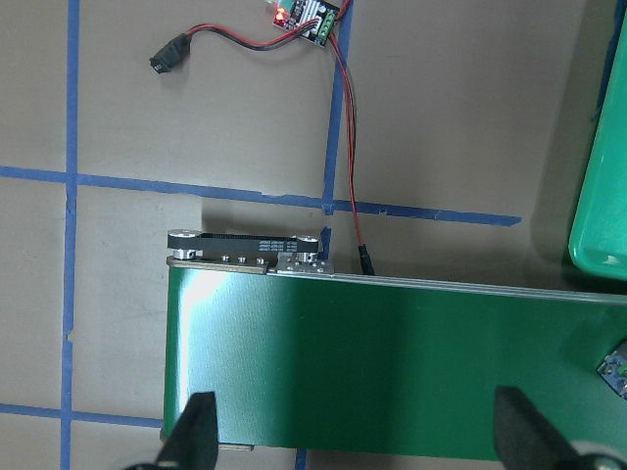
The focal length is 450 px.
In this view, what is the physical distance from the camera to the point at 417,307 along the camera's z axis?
36.4 centimetres

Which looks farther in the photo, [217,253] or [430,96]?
[430,96]

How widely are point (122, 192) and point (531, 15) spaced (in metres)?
0.403

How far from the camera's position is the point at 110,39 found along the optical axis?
40.2 cm

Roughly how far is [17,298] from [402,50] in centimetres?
43.0

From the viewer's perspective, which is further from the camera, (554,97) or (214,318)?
(554,97)

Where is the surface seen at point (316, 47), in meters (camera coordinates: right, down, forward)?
(0.001, -0.169, 0.405)

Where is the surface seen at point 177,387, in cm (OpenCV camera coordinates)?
(-11.4, 12.4, 37.4)

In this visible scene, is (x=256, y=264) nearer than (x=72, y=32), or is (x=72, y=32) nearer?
(x=256, y=264)

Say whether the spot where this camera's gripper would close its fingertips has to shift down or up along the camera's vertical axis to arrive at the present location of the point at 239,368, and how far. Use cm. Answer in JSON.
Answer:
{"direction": "down", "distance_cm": 5.0}

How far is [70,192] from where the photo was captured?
1.382ft

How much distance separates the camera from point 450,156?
421 mm

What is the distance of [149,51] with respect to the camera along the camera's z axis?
0.404 metres

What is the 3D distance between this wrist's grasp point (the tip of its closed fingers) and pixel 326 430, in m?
0.242

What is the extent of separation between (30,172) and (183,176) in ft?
0.462

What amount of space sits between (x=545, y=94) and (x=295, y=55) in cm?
23.0

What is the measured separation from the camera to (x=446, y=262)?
43.6 centimetres

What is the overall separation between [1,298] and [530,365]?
48.5 cm

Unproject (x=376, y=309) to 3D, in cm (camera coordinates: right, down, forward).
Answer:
(4.8, 5.9, 36.4)

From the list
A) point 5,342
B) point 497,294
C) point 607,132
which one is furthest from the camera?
point 5,342

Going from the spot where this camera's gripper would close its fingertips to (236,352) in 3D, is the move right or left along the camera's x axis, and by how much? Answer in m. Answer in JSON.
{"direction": "left", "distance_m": 0.077}

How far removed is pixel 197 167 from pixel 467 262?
0.889 feet

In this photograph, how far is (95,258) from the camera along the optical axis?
1.414ft

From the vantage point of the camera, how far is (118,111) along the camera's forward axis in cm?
41.1

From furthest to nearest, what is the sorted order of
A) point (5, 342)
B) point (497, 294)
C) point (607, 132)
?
1. point (5, 342)
2. point (607, 132)
3. point (497, 294)

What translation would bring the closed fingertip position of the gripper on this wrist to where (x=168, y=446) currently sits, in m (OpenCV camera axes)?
(-0.049, -0.005, -0.047)

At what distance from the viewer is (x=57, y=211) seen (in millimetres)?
424
